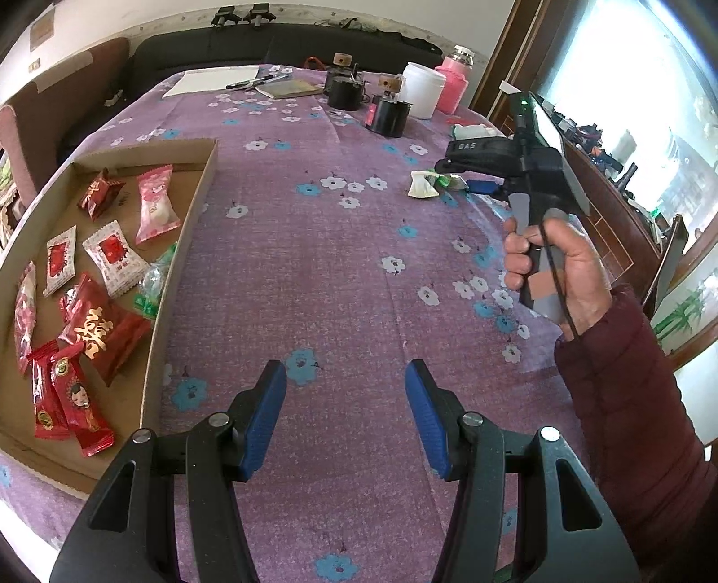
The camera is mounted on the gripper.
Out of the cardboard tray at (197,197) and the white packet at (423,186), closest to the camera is the cardboard tray.
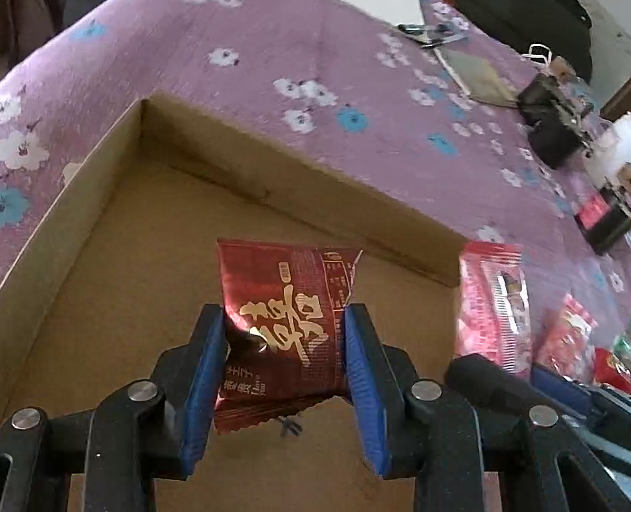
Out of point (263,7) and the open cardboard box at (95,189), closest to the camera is the open cardboard box at (95,189).
